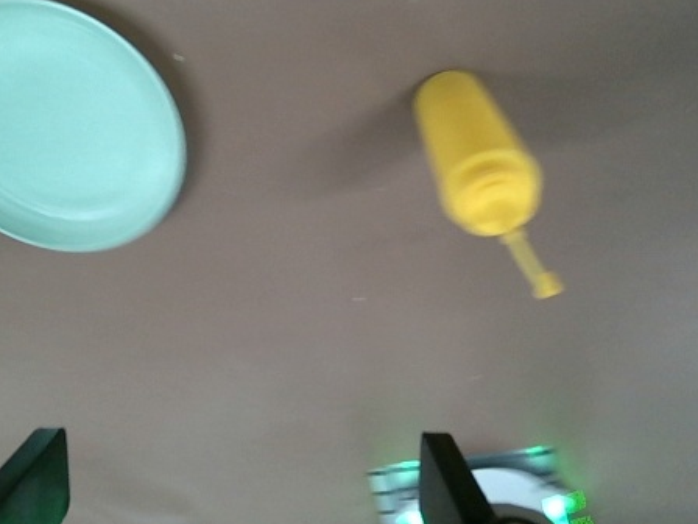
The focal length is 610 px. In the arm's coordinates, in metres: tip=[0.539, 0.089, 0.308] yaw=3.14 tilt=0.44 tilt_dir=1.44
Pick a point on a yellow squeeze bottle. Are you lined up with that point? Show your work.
Yellow squeeze bottle: at (490, 180)
Where the gripper would land: (294, 80)
Error right in the picture ≈ 0.104 m
Error up in the picture ≈ -0.004 m
Picture right, in the arm's axes = (cos(yaw), sin(yaw)) = (cos(3.14), sin(3.14)) = (-1.000, 0.002)
Picture up, in the arm's axes = (-sin(yaw), cos(yaw)) = (-0.002, -1.000)
Move = error right × picture right + error up × picture up = 0.104 × (-1.000, 0.002) + (-0.004) × (-0.002, -1.000) = (-0.104, 0.004) m
New position = tip + move = (0.539, 0.089) + (-0.104, 0.004) = (0.435, 0.093) m
Length of the move = √((-0.104)² + 0.004²) = 0.104 m
Lined up (within 0.02 m)? 0.104 ≥ 0.02, so no
